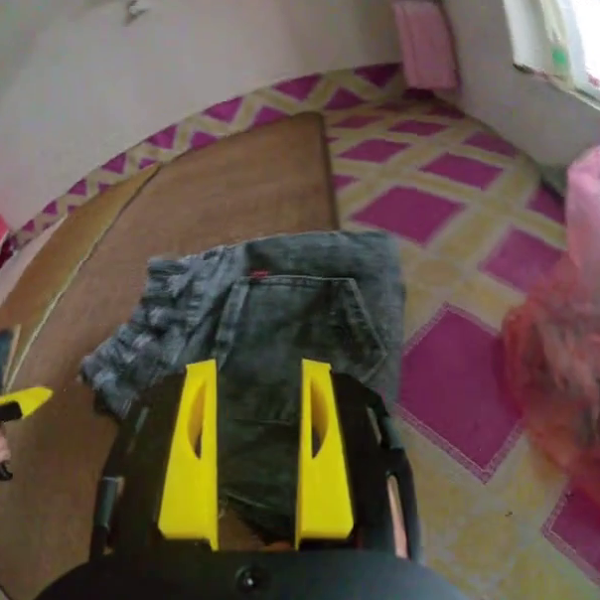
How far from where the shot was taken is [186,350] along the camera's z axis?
31.3 cm

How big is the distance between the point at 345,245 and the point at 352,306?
102 mm

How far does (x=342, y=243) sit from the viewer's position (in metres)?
0.365

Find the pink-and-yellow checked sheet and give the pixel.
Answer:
(458,207)

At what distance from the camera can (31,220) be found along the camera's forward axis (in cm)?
190.6

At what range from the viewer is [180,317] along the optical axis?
1.116 feet

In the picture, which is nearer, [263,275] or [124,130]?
[263,275]

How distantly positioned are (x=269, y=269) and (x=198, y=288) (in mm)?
96

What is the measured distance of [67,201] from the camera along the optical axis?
6.080 feet

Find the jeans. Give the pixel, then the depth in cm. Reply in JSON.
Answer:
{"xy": [277, 326], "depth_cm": 30.6}

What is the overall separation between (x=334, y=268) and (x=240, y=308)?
0.396 feet

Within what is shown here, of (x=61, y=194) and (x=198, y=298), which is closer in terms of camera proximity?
(x=198, y=298)

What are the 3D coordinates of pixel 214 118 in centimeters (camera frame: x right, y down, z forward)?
(-49.7, -120.3, 160.5)

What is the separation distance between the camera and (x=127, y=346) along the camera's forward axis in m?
0.345

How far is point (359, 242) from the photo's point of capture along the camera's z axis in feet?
1.183

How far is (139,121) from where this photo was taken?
1.570 metres

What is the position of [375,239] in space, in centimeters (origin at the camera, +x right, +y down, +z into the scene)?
(9.6, -7.8, 35.8)

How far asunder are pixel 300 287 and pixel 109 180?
2275 millimetres
